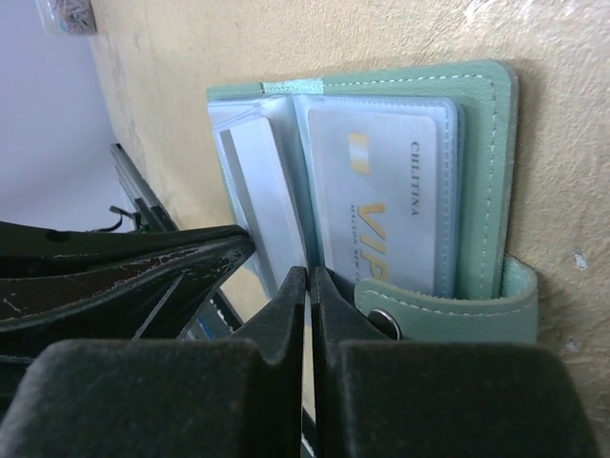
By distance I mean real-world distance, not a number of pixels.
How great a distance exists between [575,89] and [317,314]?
0.233 feet

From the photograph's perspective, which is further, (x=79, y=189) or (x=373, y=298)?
(x=79, y=189)

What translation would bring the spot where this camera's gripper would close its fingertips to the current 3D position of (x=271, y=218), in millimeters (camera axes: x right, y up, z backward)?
(-16, 22, -9)

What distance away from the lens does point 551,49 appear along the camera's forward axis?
0.07 m

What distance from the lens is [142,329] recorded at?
0.544ft

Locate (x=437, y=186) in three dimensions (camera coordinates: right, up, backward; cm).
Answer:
(2.8, 1.1, -8.4)

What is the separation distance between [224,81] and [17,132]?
585 mm

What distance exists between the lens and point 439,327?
8.4cm

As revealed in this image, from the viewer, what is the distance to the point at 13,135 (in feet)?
1.92

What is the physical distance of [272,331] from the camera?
83 millimetres

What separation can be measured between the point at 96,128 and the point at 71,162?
0.07 metres

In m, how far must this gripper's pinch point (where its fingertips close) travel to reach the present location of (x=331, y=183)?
0.04

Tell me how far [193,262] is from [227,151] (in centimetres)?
5.2

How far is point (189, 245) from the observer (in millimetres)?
170

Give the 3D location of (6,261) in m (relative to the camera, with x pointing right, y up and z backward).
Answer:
(-0.111, -0.010, -0.135)

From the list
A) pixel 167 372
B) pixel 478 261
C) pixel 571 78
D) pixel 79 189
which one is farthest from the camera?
pixel 79 189

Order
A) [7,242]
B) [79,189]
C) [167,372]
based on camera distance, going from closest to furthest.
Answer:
[167,372] → [7,242] → [79,189]

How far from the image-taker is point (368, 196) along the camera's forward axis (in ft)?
0.35

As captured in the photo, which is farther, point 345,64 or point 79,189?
point 79,189

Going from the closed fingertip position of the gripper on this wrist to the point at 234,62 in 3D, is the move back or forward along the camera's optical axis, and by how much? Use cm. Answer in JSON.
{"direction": "forward", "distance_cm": 2.3}

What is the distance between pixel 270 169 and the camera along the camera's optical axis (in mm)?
143

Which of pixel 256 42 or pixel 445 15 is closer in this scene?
pixel 445 15

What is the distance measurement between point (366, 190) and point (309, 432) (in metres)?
0.07

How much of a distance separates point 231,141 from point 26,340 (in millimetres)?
107

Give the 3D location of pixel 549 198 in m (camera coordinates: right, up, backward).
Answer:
(0.047, 0.007, -0.074)

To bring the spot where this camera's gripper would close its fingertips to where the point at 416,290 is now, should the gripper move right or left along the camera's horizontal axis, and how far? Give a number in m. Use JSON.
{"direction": "right", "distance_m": 0.030}

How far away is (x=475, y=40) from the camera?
0.08 meters
